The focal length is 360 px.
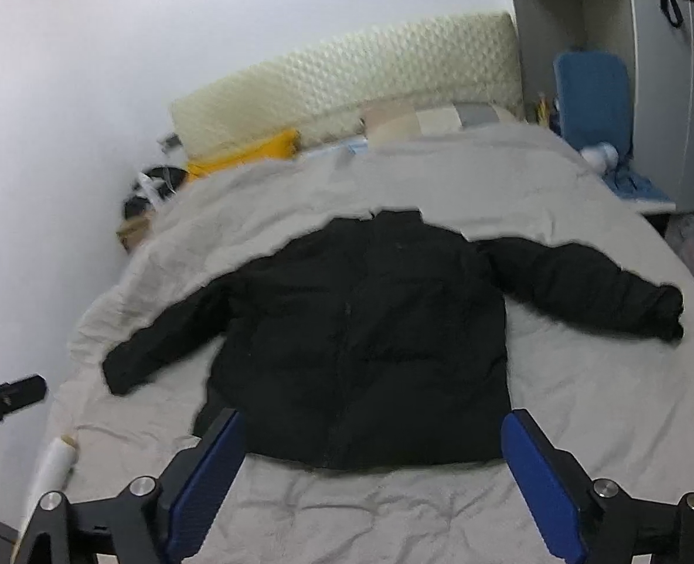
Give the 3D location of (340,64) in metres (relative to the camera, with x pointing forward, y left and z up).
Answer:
(1.511, 0.048, 1.043)

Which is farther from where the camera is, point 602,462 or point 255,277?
point 255,277

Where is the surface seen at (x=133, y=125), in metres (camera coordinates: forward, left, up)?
(1.786, 1.314, 0.984)

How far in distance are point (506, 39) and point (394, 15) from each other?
1.755ft

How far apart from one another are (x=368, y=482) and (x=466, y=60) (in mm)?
1725

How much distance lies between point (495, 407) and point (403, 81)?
5.119 ft

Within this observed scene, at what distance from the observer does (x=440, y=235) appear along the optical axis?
786 mm

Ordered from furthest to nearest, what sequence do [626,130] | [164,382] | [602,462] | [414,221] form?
[626,130] → [414,221] → [164,382] → [602,462]

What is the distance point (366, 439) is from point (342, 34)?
1.69m

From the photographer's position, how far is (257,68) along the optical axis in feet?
5.04

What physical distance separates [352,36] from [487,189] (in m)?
1.06

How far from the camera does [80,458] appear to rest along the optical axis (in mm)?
640

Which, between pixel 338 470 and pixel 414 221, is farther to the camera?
pixel 414 221

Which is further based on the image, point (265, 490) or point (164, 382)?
point (164, 382)

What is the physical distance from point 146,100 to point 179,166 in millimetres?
488

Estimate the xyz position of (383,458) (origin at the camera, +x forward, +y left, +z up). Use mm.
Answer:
(455, -47, -241)

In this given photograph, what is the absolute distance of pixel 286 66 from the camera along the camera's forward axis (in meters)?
1.53

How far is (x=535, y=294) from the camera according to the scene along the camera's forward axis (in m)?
0.58

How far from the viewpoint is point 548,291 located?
55.9 centimetres

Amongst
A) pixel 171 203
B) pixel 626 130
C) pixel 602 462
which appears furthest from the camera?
pixel 171 203

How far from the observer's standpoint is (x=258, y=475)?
53.0cm

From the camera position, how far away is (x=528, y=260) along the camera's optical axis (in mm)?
587

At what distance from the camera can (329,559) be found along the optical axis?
39.8 cm
